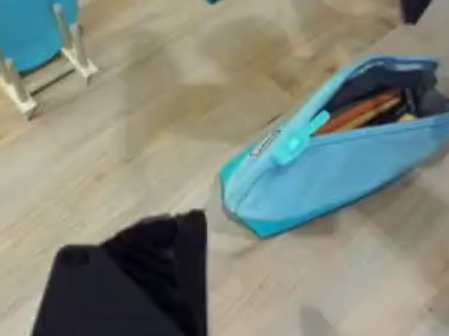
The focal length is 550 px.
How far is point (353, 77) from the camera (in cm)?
45.5
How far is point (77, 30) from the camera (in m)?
0.485
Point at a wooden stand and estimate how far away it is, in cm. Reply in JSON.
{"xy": [21, 86], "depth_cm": 49.5}
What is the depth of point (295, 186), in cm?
44.0
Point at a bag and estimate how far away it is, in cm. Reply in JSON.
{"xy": [305, 173], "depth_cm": 43.3}
